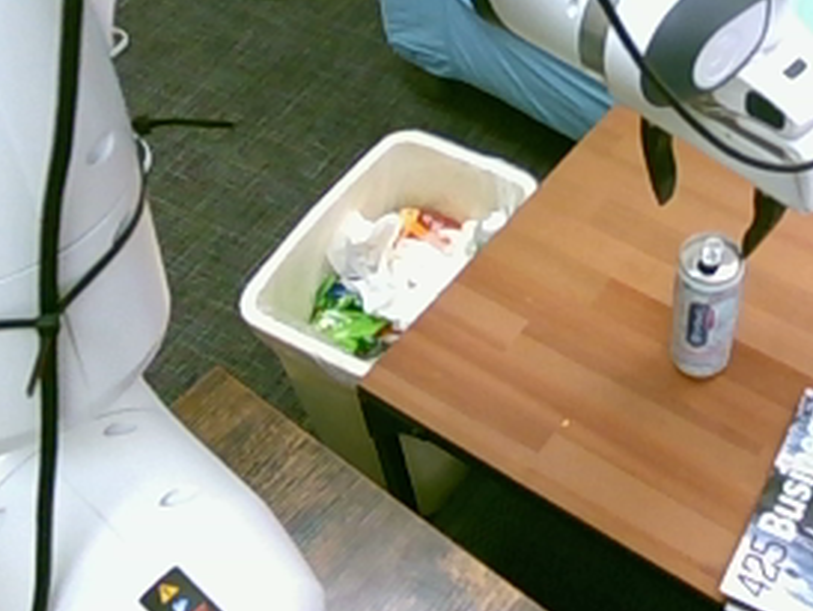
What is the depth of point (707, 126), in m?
0.86
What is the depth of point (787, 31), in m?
0.78
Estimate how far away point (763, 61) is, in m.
0.78
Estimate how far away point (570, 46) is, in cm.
70.4
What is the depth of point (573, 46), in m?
0.70
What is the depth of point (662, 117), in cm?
88.8
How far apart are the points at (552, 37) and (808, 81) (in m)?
0.18
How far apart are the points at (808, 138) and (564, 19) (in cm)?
19.6
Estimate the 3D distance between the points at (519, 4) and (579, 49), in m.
0.05
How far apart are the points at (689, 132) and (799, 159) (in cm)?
10.8
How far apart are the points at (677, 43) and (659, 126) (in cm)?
25.1
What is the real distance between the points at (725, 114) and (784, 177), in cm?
6.1
